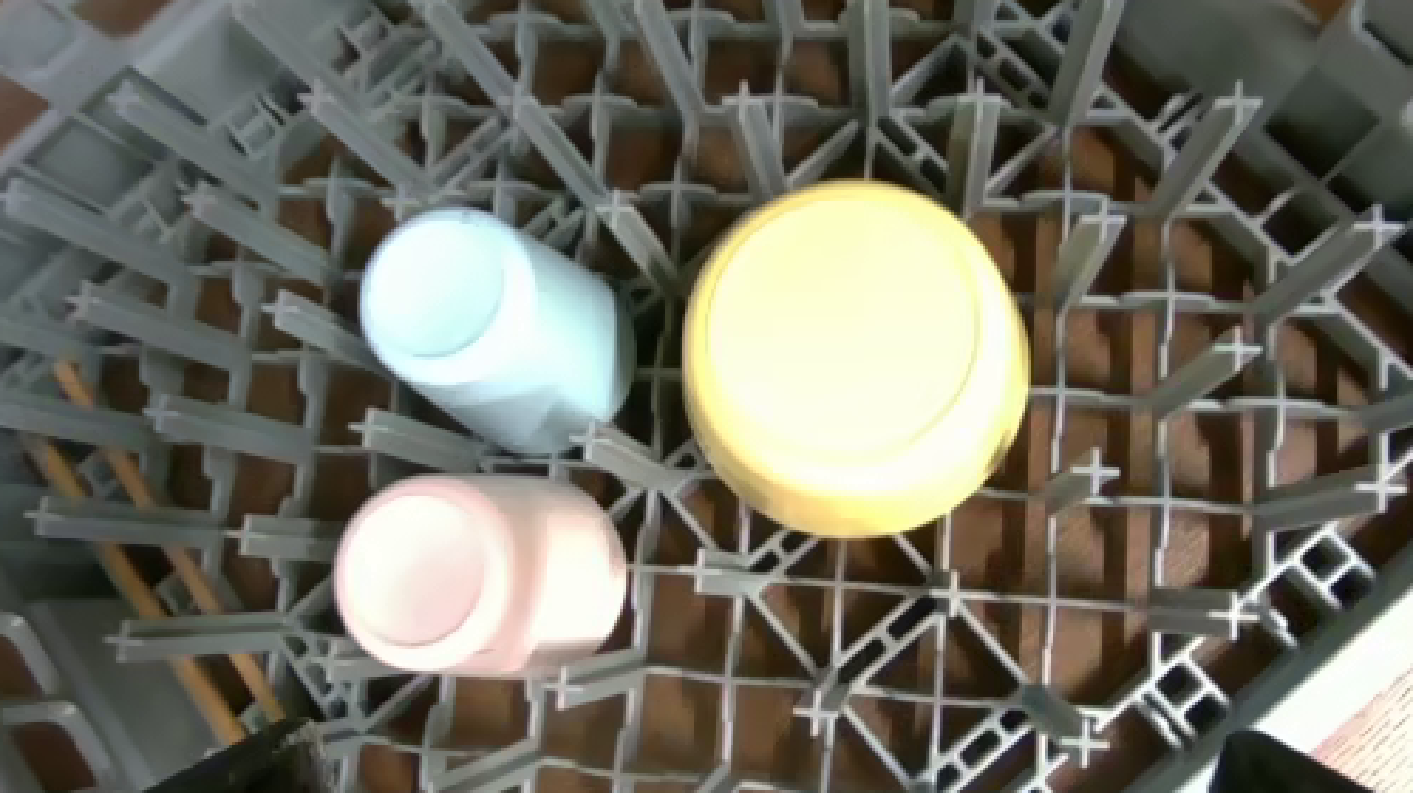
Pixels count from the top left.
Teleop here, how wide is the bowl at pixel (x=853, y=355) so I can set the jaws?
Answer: 106 millimeters.
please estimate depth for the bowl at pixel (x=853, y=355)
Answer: 275 millimeters.
